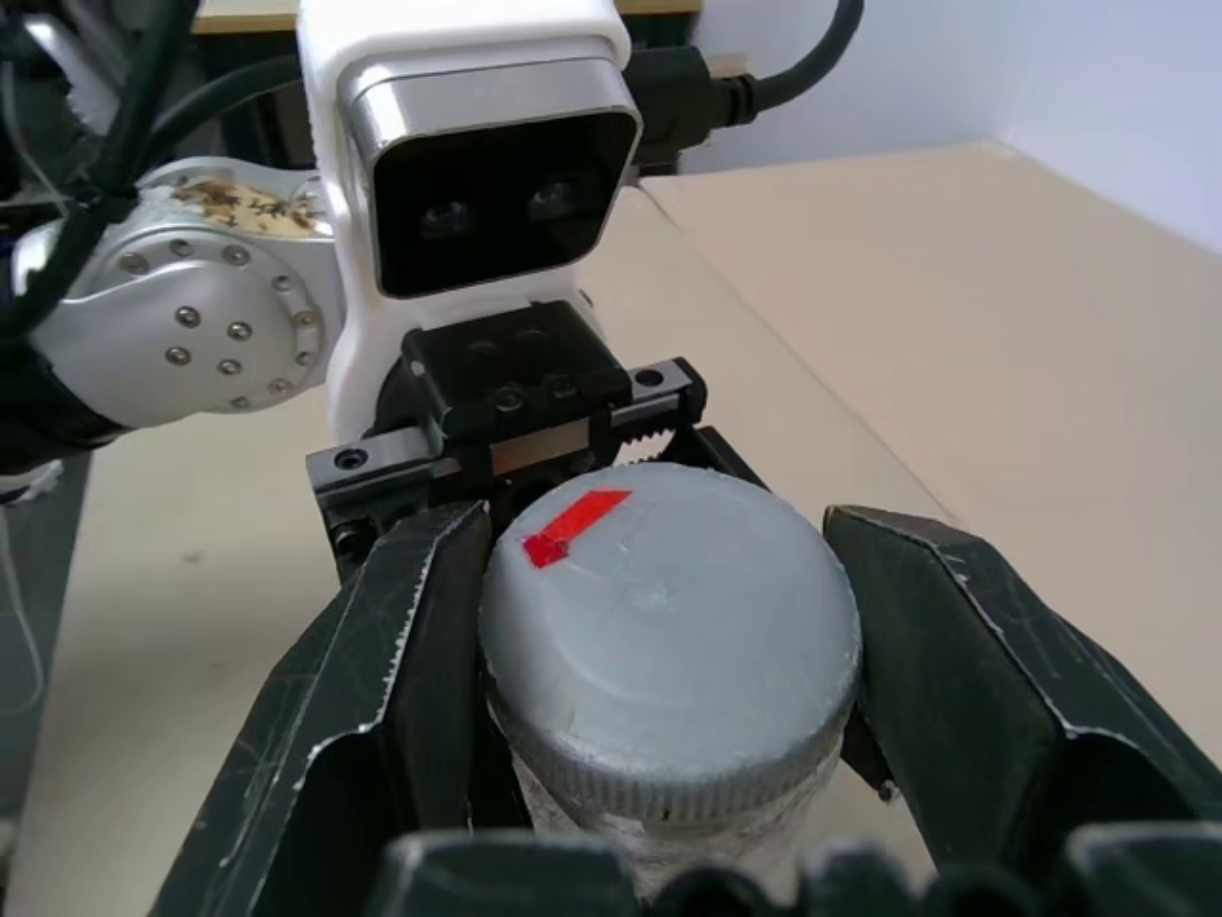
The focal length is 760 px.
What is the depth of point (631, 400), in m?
0.145
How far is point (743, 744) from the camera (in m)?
0.077
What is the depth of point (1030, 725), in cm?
6.1
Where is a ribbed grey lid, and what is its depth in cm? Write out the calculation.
Pixel: (676, 660)
Endpoints: (484, 642), (860, 642)
Apparent span = 860 - 484 = 376 px
True span ≈ 4.3 cm
Distance from the camera = focal length * true span / apparent span = 760 * 4.3 / 376 = 8.7 cm
